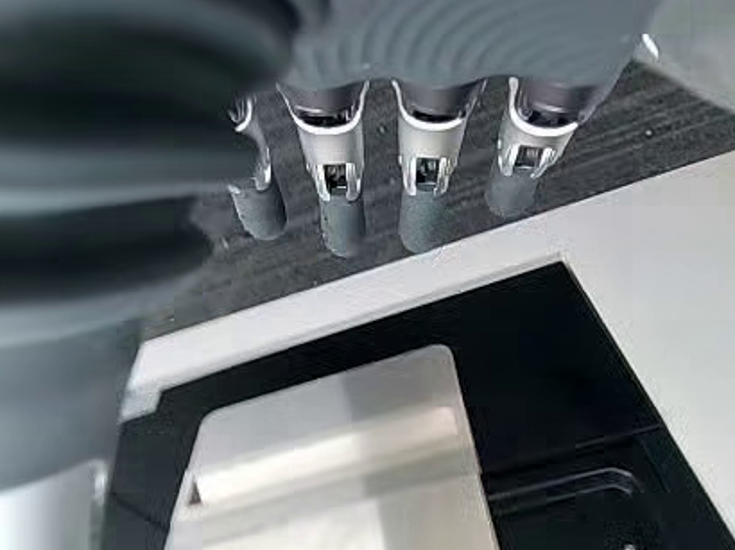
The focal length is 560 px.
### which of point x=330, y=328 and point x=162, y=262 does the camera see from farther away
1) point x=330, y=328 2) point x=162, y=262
1) point x=330, y=328

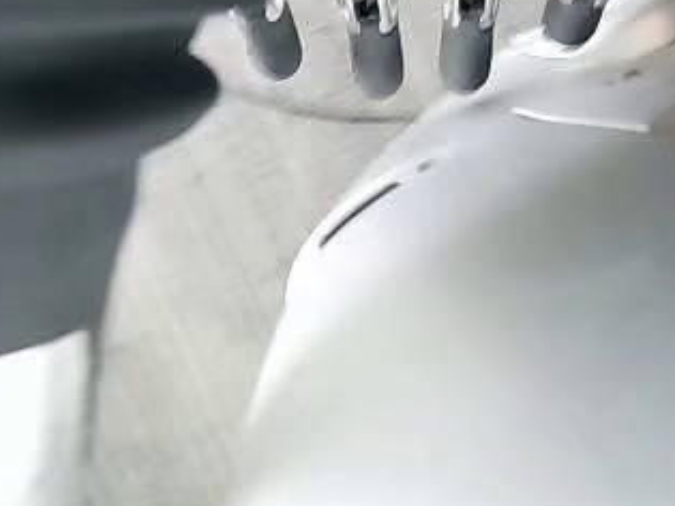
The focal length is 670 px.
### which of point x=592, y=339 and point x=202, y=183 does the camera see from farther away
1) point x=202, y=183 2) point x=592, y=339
1) point x=202, y=183

